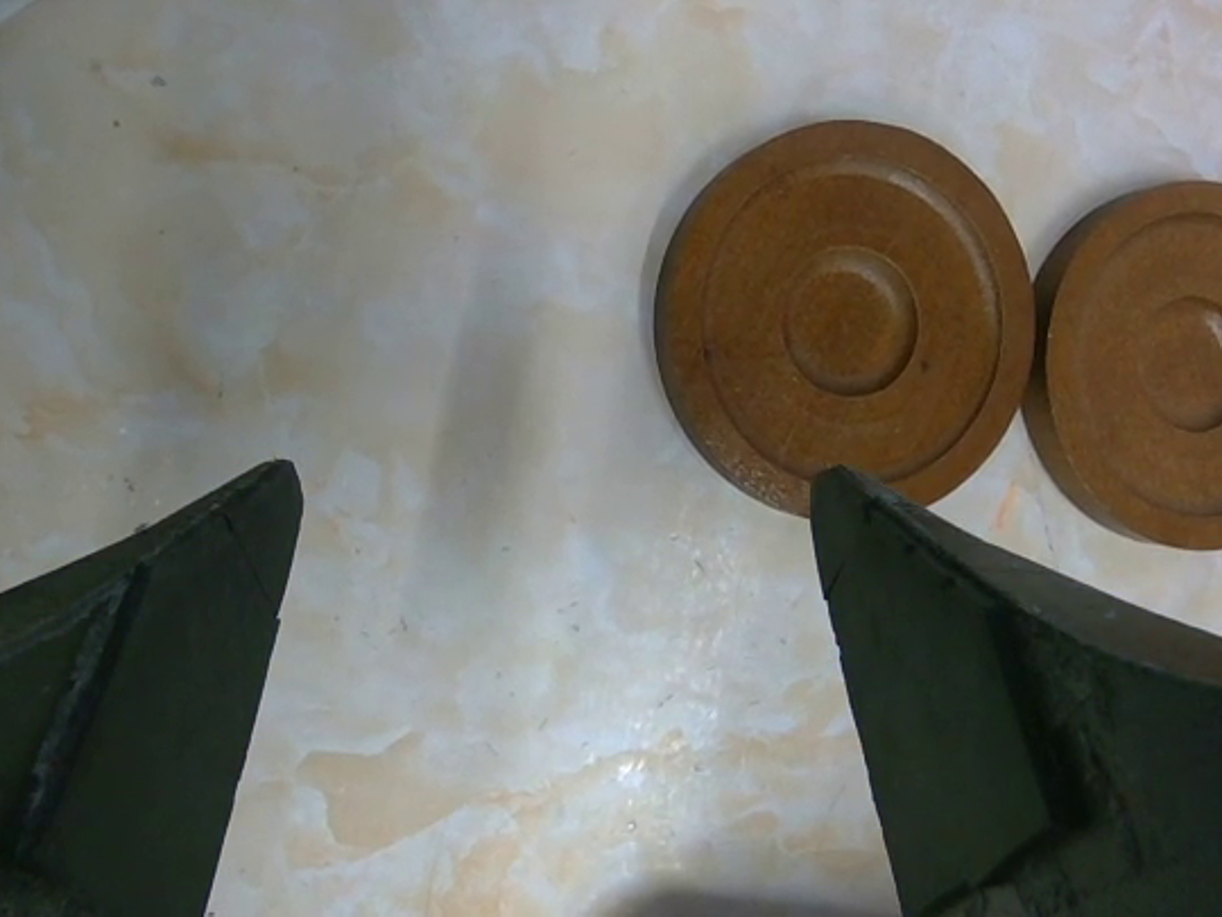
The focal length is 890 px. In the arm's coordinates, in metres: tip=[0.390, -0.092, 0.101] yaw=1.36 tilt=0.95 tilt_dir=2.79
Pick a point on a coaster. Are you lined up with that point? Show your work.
Coaster: pixel (849, 313)
Going straight down, the gripper lands at: (500, 469)
Gap right in the picture ≈ 0.096 m
Gap up in the picture ≈ 0.041 m
Picture right, in the arm's axes = (cos(yaw), sin(yaw)) = (cos(1.36), sin(1.36)) = (0.209, 0.978)
Picture up, in the arm's axes = (-sin(yaw), cos(yaw)) = (-0.978, 0.209)
Move = gap right * picture right + gap up * picture up = 0.096 * (0.209, 0.978) + 0.041 * (-0.978, 0.209) = (-0.020, 0.102) m
New position = tip + move = (0.390, -0.092) + (-0.020, 0.102) = (0.370, 0.010) m
Length of the move = sqrt((-0.020)^2 + 0.102^2) = 0.104 m
Lined up (within 0.02 m)? 0.104 >= 0.02, so no
